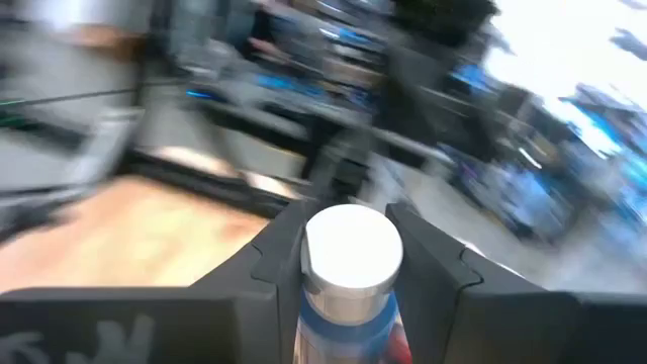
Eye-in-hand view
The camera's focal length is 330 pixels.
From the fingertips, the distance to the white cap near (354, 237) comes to 2 cm.
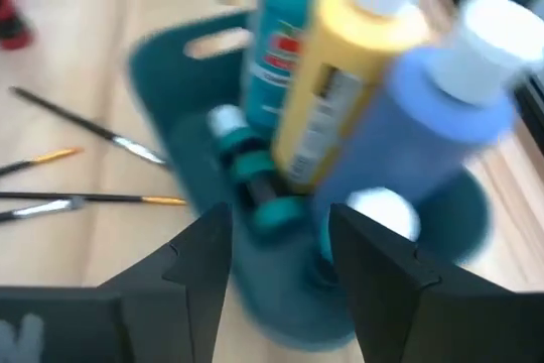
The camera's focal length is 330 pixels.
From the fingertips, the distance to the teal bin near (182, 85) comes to 18 cm.
